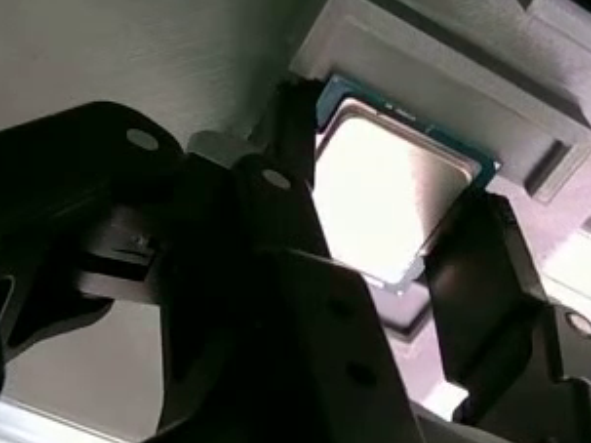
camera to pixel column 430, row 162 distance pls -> approx. 0.146 m
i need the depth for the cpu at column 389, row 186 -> approx. 0.148 m
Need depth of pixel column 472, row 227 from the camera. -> approx. 0.148 m
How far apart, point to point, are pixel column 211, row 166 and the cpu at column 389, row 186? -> approx. 0.043 m
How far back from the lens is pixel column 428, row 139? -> approx. 0.143 m
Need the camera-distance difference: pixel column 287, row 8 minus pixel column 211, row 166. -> approx. 0.026 m
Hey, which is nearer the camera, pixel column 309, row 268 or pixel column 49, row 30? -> pixel column 309, row 268
